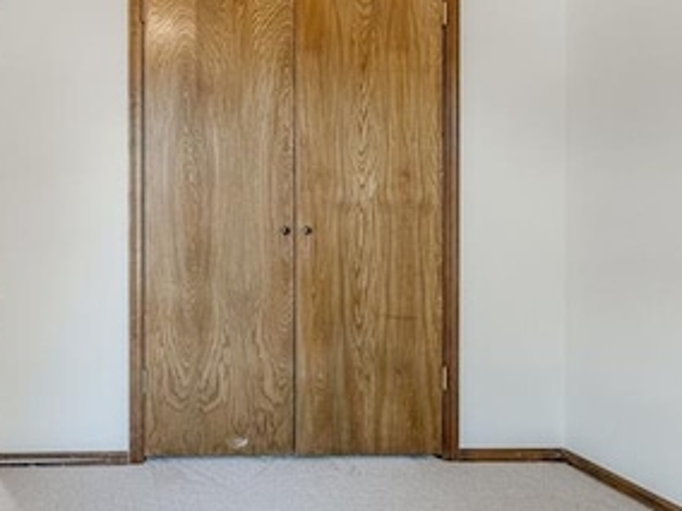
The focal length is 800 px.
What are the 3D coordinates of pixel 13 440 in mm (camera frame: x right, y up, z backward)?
(-1295, -726, -3072)

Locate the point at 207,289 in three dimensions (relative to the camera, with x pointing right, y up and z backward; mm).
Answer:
(-538, -130, -3152)

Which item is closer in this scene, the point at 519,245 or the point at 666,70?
the point at 666,70

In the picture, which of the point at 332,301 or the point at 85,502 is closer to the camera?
the point at 85,502

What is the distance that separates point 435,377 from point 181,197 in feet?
4.14

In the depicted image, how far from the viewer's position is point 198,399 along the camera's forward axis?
3.18m

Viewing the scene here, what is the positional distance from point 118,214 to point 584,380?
6.41ft

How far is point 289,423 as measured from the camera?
3.24 m

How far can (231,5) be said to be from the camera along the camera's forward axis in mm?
3087

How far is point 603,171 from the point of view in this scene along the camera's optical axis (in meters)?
3.14

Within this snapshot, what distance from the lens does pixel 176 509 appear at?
2689mm

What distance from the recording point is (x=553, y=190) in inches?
134

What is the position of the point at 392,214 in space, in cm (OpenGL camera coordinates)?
(20, 17, -326)

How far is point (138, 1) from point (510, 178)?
1.67 m

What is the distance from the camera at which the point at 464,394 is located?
11.1 ft

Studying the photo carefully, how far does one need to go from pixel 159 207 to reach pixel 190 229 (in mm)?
151

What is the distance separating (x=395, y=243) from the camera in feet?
10.7

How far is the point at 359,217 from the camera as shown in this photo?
3.24 meters

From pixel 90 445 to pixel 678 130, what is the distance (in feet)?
7.95

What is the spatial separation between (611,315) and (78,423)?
2.09m
